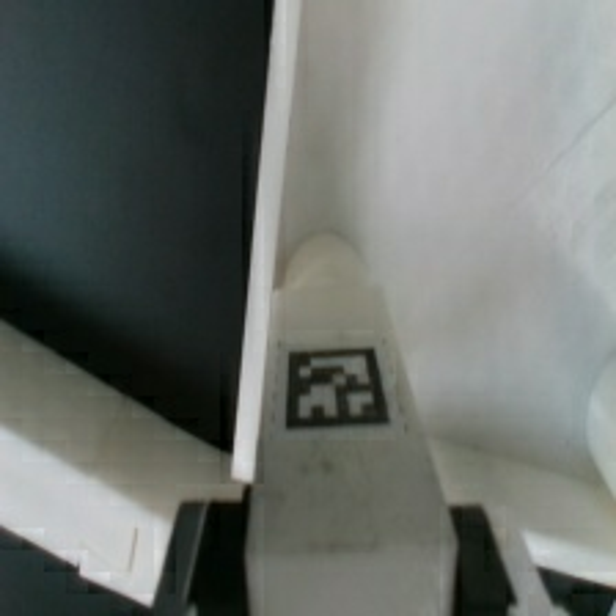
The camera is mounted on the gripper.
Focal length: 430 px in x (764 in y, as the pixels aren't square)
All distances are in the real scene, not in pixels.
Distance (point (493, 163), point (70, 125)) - 139 mm.
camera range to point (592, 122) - 140 mm.
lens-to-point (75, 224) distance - 149 mm.
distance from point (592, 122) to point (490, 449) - 72 mm.
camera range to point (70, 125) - 143 mm.
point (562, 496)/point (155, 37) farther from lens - Point (562, 496).
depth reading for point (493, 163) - 142 mm.
